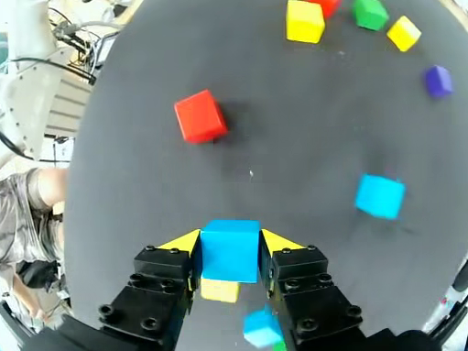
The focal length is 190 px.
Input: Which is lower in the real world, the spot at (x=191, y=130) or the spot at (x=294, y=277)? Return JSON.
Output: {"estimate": "spot at (x=191, y=130)"}
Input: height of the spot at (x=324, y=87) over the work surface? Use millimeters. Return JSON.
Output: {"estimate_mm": 0}
